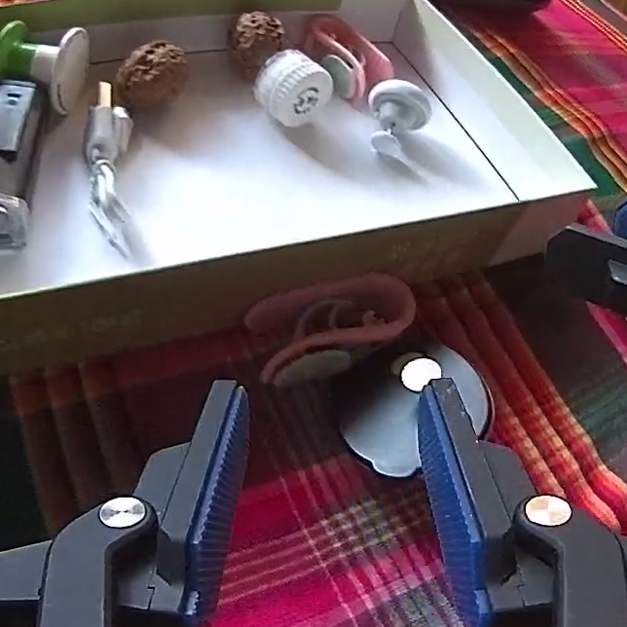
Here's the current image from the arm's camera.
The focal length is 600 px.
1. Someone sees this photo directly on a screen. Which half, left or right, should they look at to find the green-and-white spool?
Left.
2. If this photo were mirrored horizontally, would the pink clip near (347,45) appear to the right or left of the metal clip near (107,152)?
Left.
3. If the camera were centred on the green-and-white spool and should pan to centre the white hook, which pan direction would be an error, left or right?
Left.
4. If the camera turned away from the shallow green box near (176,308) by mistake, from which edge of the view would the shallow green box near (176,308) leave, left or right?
Left.
